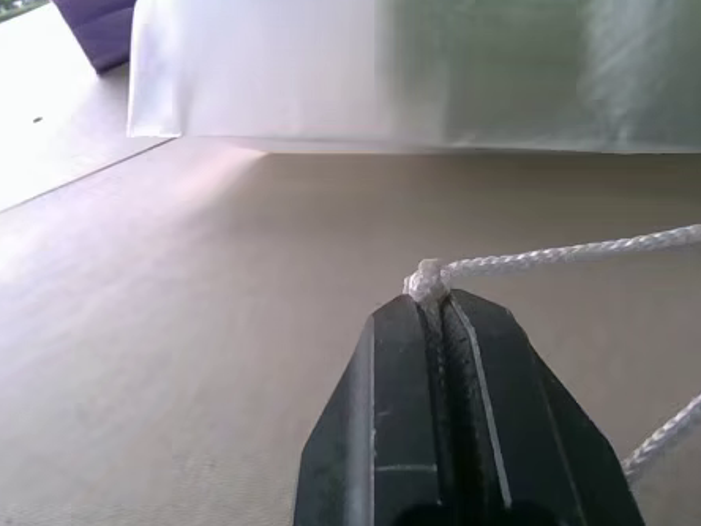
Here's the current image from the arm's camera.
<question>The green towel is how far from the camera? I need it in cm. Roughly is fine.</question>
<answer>The camera can't see the green towel from here.</answer>
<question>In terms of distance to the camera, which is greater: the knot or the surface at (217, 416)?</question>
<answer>The surface at (217, 416)</answer>
